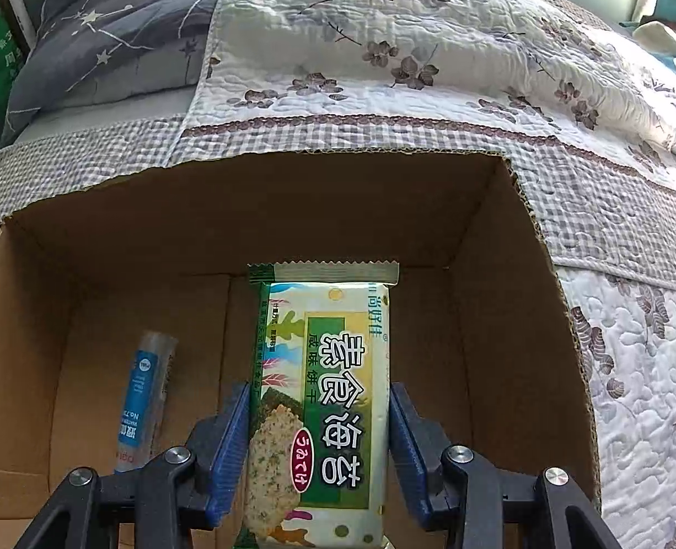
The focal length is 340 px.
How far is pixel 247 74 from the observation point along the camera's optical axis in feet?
1.295

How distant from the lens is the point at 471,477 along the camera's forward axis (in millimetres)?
67

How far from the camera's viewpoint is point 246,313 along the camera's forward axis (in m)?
0.226

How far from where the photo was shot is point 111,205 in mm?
167

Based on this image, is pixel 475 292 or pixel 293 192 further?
pixel 475 292

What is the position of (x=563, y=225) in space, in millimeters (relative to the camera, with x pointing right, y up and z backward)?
(223, 53, -280)

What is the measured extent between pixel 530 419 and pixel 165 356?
21.0 cm

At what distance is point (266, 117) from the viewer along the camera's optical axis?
1.148 ft

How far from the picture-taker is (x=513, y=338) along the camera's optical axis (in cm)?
15.1

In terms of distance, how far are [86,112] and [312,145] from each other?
422mm

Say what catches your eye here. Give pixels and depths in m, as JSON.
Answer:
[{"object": "blue tube", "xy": [143, 397], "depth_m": 0.174}, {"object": "green seaweed cracker packet", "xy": [320, 414], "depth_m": 0.101}, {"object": "open cardboard box", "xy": [502, 314], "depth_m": 0.164}]

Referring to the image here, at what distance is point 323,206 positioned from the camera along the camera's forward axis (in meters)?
0.187

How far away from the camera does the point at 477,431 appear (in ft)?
0.594

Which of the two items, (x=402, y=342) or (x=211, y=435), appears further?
(x=402, y=342)

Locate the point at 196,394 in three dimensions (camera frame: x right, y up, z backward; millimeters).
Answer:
(-92, -77, -197)

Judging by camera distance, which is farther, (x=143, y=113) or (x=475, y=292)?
(x=143, y=113)

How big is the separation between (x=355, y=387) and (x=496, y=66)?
1.588 ft

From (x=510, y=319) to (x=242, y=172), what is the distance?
153 mm
